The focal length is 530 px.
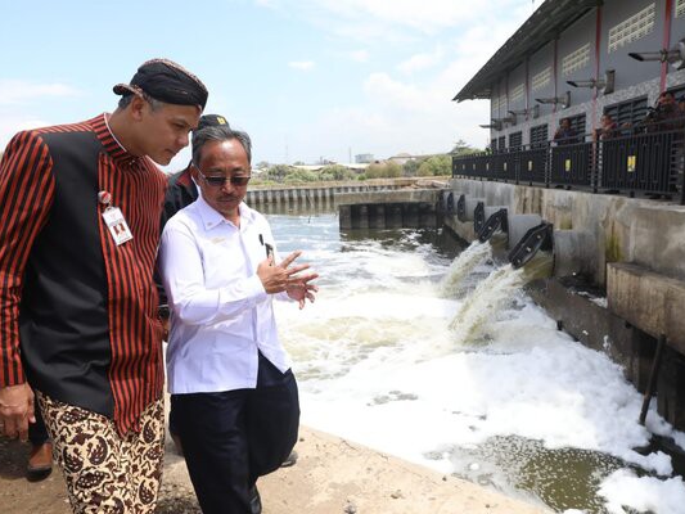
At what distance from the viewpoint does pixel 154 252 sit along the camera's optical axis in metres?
1.96

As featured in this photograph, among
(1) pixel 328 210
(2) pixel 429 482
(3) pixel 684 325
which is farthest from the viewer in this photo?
(1) pixel 328 210

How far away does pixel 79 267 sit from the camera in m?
1.66

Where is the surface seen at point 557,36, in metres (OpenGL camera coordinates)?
(6.95, 7.13, -17.01)

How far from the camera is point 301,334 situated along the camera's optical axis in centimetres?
849

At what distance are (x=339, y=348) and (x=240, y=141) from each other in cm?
613

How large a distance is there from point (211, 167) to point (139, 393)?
0.85 metres

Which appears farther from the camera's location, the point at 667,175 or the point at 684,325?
the point at 667,175

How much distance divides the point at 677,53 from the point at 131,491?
458 inches

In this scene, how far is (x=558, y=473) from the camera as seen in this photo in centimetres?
445

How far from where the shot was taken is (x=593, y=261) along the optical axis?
301 inches

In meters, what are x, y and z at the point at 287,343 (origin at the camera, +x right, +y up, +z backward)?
(-0.84, -1.32, -8.03)

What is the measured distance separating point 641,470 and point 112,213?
4.69 metres

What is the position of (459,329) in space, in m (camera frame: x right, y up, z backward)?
(1.80, -1.12, -8.11)

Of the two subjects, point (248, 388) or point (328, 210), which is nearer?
point (248, 388)

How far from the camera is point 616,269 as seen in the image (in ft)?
19.0

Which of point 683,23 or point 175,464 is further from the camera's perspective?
point 683,23

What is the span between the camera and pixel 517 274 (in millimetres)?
8154

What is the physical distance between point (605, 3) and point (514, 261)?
898 centimetres

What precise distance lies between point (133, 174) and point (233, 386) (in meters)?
0.85

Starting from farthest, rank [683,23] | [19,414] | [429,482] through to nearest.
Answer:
[683,23], [429,482], [19,414]

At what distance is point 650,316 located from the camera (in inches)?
199

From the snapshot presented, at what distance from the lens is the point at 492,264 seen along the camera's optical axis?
1221 centimetres
